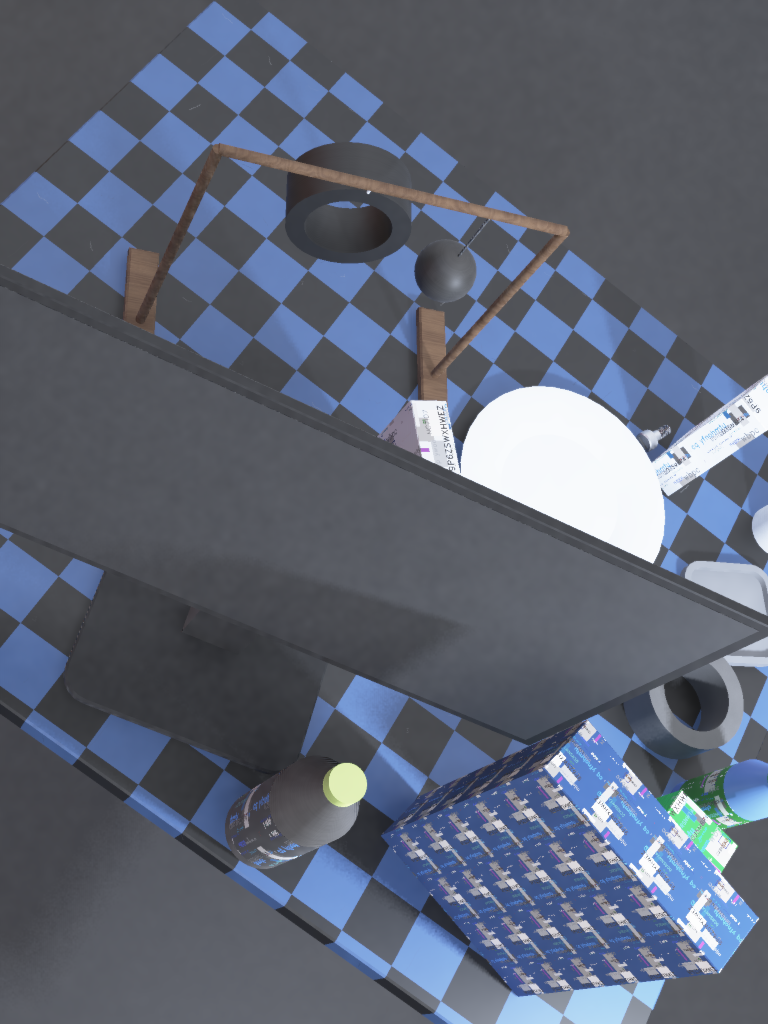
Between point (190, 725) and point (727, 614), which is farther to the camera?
point (190, 725)

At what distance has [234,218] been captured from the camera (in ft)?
4.556

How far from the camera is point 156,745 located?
115.5cm

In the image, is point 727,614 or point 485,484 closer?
point 727,614

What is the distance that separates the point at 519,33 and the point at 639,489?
1731 millimetres

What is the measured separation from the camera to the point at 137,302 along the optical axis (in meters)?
1.294

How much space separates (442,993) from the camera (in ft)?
3.842

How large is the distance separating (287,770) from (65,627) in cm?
25.8

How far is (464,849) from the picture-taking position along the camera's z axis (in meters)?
1.102

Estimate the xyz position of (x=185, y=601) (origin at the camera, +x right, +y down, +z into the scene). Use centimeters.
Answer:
(-16.3, 7.4, 110.3)

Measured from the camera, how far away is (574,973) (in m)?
1.092

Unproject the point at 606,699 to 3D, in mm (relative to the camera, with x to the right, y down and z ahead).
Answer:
(174, 147, 1050)

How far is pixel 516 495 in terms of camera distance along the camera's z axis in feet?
4.564

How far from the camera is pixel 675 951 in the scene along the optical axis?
0.961 m

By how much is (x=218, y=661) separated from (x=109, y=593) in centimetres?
11.3

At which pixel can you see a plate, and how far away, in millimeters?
[568, 465], 1431 millimeters

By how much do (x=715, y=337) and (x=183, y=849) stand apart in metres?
1.518

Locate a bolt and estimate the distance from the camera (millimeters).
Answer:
[652, 437], 1466 millimeters

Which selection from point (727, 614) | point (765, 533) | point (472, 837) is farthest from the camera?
point (765, 533)
